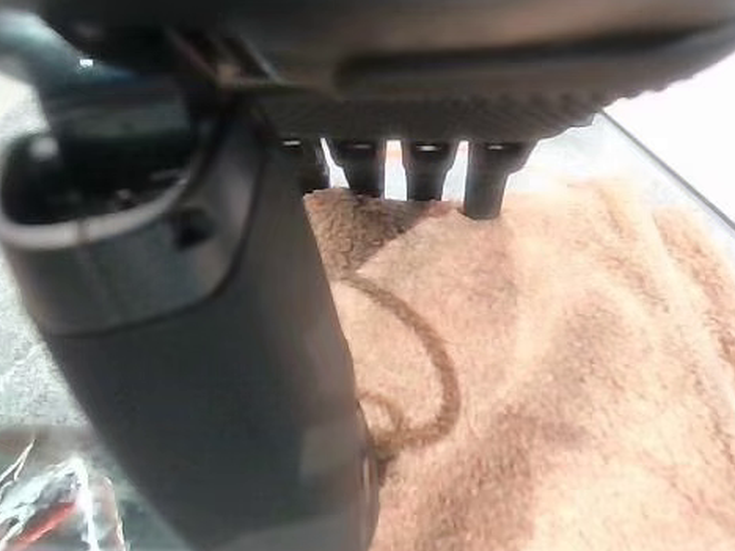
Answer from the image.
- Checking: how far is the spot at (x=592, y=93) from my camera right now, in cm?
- approximately 6.6 centimeters
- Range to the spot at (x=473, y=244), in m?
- approximately 0.169 meters
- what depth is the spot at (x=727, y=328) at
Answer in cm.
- approximately 17.4 centimeters
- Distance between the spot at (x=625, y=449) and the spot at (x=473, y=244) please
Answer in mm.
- approximately 80 millimeters
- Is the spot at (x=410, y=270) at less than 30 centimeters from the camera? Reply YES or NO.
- YES
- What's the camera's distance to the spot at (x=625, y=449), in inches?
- approximately 5.7 inches
